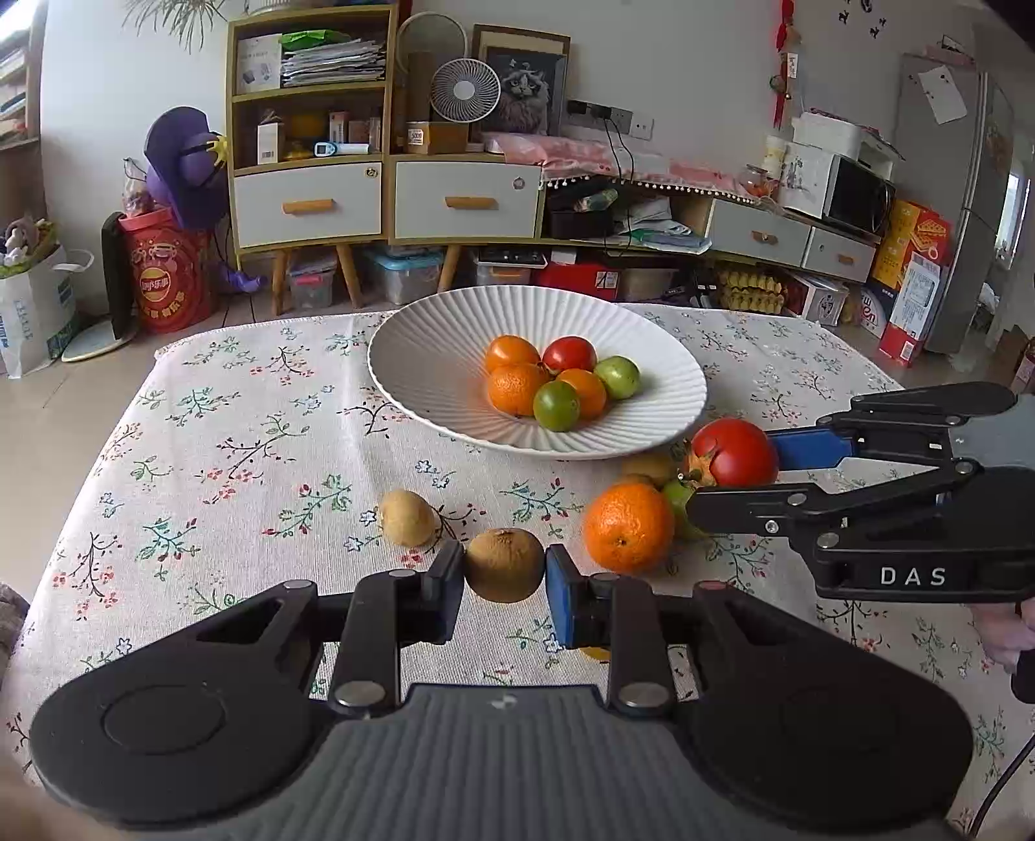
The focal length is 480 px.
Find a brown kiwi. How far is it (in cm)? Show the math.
Pixel: (505, 565)
Endpoints: (505, 528), (505, 603)
Size in pixels = 603 - 528 = 75 px
True size: about 2.3 cm
Depth = focal length * true size / size in pixels = 480 * 2.3 / 75 = 14.7 cm
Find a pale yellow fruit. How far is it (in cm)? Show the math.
Pixel: (406, 518)
Endpoints: (378, 519), (440, 519)
Size in pixels = 440 - 378 = 62 px
True size: about 2.8 cm
Depth = focal length * true size / size in pixels = 480 * 2.8 / 62 = 21.7 cm
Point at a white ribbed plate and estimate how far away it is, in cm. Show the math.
Pixel: (421, 369)
Endpoints: (367, 351), (707, 394)
Size in pixels = sqrt((707 - 367)^2 + (394 - 351)^2) = 343 px
True size: about 20.4 cm
Depth = focal length * true size / size in pixels = 480 * 20.4 / 343 = 28.5 cm
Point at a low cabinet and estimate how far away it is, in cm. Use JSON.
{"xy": [777, 240], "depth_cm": 131.5}
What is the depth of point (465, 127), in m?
1.03
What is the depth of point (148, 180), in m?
0.83
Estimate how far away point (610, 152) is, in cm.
110.4
